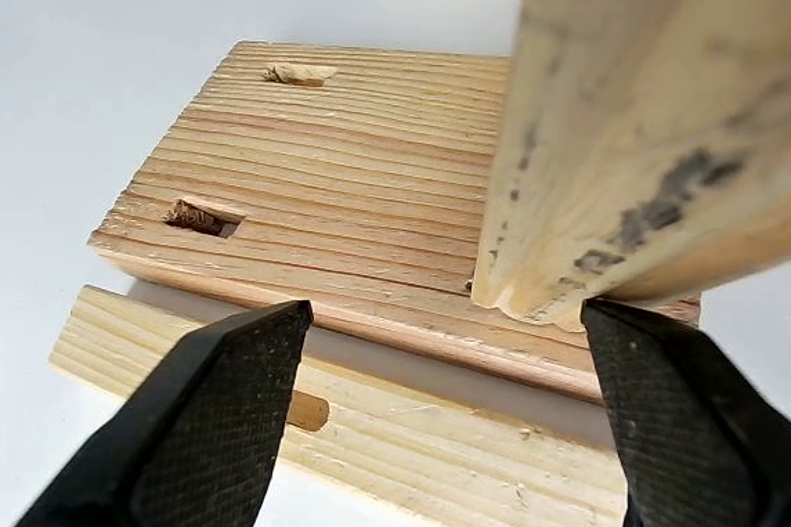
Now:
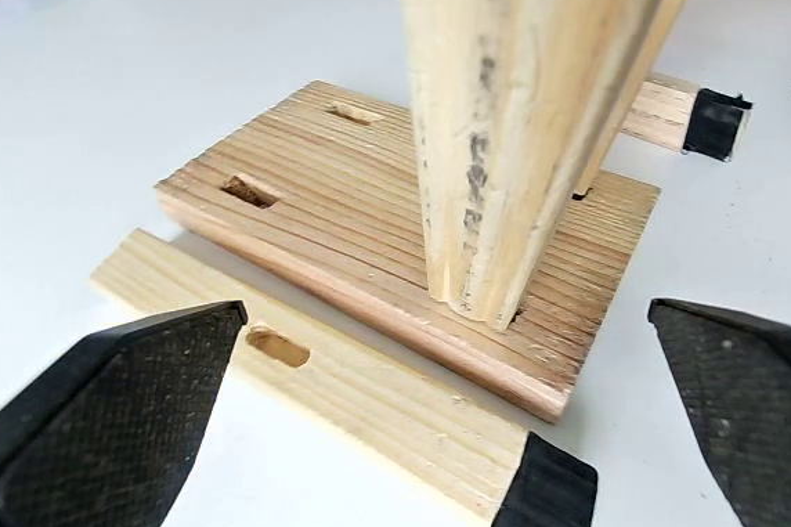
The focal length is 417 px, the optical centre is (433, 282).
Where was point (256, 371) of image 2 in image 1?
hidden
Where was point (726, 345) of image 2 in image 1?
on the gripper
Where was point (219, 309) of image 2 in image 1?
on the gripper
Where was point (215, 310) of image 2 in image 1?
on the gripper
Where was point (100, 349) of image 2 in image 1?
on the gripper
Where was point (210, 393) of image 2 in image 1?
on the gripper
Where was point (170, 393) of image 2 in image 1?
on the gripper
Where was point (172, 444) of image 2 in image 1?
on the gripper
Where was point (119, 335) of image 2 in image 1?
on the gripper
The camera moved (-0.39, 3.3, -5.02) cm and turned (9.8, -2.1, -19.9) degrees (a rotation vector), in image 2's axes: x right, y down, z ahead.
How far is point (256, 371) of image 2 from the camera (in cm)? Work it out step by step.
Match in image 1: hidden, so can't triangulate
Estimated depth ≈ 16.6 cm
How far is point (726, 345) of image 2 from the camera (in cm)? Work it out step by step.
Match in image 1: it moves with the camera, so can't triangulate
Estimated depth ≈ 7.3 cm
